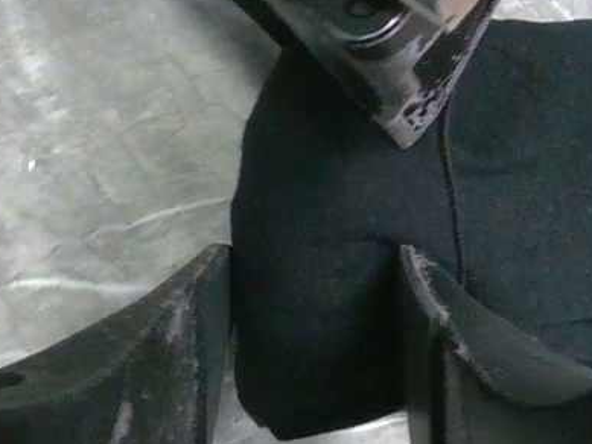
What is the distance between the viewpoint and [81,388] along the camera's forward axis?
0.075m

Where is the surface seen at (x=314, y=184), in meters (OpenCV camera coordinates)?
(0.004, -0.009, 0.150)

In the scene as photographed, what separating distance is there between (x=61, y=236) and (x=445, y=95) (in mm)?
89

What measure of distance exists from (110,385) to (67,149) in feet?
0.256

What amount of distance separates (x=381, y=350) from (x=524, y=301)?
0.045 metres

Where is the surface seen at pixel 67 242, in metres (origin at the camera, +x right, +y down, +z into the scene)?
(-0.049, 0.004, 0.146)

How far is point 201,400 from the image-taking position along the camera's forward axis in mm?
131

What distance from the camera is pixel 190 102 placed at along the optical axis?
6.07 inches

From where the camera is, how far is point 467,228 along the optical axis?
0.548 ft

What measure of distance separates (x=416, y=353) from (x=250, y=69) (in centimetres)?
7.8

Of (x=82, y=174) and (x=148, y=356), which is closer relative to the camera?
(x=148, y=356)

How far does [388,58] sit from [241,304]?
90mm

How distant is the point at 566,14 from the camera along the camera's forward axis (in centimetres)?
19.4

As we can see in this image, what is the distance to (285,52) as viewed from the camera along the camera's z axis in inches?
6.00

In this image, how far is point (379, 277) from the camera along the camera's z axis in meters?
0.152

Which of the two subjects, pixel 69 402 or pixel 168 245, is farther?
pixel 168 245

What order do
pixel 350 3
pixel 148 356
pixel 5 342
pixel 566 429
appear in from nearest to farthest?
1. pixel 566 429
2. pixel 350 3
3. pixel 148 356
4. pixel 5 342

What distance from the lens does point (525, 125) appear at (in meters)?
0.174

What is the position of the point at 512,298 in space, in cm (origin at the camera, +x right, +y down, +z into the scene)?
(5.6, 2.0, 16.8)

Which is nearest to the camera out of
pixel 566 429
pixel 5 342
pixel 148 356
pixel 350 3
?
pixel 566 429

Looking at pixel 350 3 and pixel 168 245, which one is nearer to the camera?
pixel 350 3

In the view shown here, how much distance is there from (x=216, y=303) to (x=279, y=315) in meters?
0.014

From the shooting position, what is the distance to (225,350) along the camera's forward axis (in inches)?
6.10
